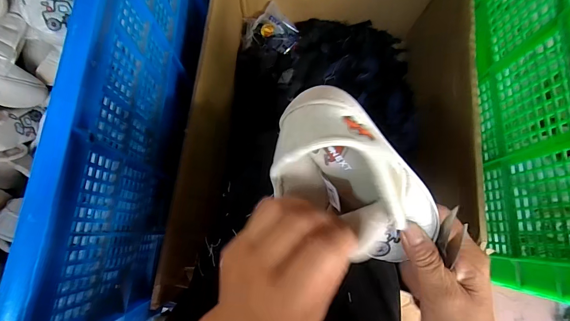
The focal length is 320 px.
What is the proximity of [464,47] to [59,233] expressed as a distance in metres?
0.677

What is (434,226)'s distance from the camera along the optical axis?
24.2cm

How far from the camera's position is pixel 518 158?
0.506 metres

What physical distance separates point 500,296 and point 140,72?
35.13 inches

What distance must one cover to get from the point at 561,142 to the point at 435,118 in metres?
0.263

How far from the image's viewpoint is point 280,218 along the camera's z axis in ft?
0.635

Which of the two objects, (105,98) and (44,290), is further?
(105,98)

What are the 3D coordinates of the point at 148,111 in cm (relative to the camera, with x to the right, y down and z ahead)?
(-19.8, -7.2, 45.8)

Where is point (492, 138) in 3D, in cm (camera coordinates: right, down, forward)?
(35.2, -3.8, 56.0)

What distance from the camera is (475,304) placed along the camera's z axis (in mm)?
227

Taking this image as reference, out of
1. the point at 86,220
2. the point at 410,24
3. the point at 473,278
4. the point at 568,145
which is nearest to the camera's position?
the point at 473,278

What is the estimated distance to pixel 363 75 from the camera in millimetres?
799

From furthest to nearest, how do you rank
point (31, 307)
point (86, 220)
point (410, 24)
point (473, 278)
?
point (410, 24) → point (86, 220) → point (31, 307) → point (473, 278)

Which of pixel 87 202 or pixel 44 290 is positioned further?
pixel 87 202

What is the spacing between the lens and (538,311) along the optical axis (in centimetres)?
76.2

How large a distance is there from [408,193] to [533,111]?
1.293ft

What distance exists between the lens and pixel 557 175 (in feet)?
1.428

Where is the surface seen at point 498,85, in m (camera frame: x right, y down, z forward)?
(0.355, -0.125, 0.549)

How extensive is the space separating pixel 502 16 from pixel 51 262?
71.8cm

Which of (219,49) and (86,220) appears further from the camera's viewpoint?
(219,49)

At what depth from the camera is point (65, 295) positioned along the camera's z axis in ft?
1.035

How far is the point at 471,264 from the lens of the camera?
23.4 centimetres

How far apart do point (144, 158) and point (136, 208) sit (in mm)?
71
